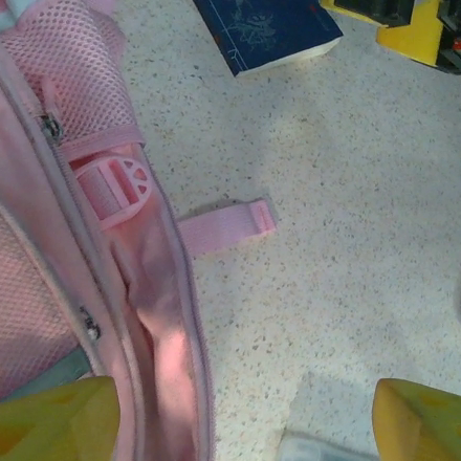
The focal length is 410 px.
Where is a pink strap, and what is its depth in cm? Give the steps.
Location: (214, 231)
Edge pixels: (222, 209), (232, 244)
Size in the image = sqrt((232 - 222)^2 + (244 - 209)^2) = 36 px
Actual size: about 2.6 cm
Distance from the camera = focal length * actual size / size in the image = 410 * 2.6 / 36 = 29.6 cm
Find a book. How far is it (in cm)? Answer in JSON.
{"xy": [258, 34], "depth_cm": 34.8}
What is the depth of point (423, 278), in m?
0.411
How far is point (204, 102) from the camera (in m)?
0.315
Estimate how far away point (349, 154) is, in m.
0.392
